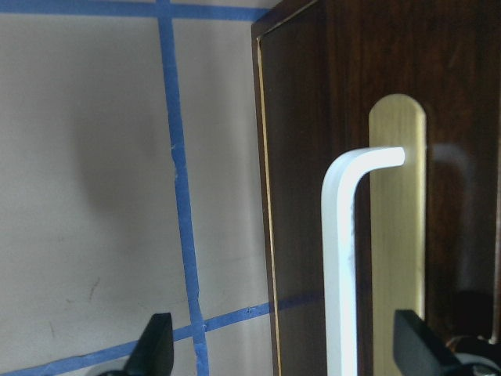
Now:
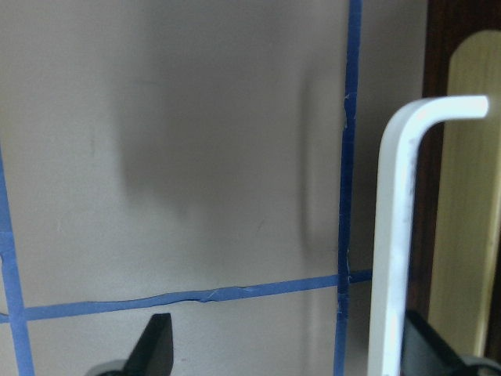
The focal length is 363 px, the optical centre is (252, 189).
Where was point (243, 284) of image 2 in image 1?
[82, 353]
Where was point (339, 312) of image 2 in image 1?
[198, 363]
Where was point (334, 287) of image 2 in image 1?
[189, 338]
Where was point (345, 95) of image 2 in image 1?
[171, 146]
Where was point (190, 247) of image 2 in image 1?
[12, 323]
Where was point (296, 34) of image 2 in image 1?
[107, 89]
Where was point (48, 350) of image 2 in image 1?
out of view
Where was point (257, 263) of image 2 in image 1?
[96, 328]
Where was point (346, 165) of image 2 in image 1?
[183, 214]
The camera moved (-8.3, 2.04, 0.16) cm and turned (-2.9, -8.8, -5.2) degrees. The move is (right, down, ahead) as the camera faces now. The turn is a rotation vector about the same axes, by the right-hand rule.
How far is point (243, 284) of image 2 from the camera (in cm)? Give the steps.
In image 1: (82, 353)
Lens distortion: small
Without the rotation = (82, 353) rotated by (2.9, 8.8, 5.2) degrees = (136, 310)
Disparity in x = 136 - 243 = -107 px
Pixels from centre = 136 - 252 = -116 px
Depth = (focal length · move right - pixels from centre · move ahead) / disparity = (363 · (-8.3) - (-116) · 0.16) / (-107) = (-3012.9 - (-18.56)) / (-107) = -2994.34 / (-107) = 28.0 cm
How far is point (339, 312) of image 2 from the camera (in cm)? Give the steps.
In image 1: (198, 363)
Lens distortion: small
Without the rotation = (198, 363) rotated by (2.9, 8.8, 5.2) degrees = (241, 336)
Disparity in x = 241 - 339 = -98 px
Pixels from centre = 241 - 252 = -11 px
Depth = (focal length · move right - pixels from centre · move ahead) / disparity = (363 · (-8.3) - (-11) · 0.16) / (-98) = (-3012.9 - (-1.76)) / (-98) = -3011.14 / (-98) = 30.7 cm
